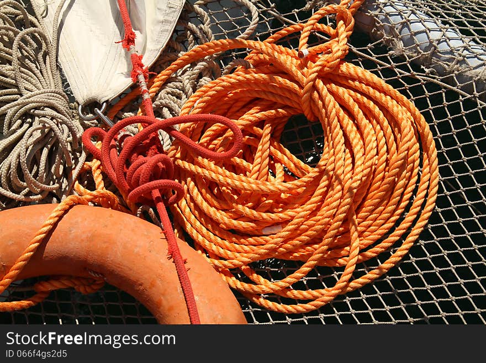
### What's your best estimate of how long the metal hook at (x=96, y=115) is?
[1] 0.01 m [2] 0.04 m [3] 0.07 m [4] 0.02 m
3

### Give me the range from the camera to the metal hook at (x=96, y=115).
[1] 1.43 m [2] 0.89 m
1

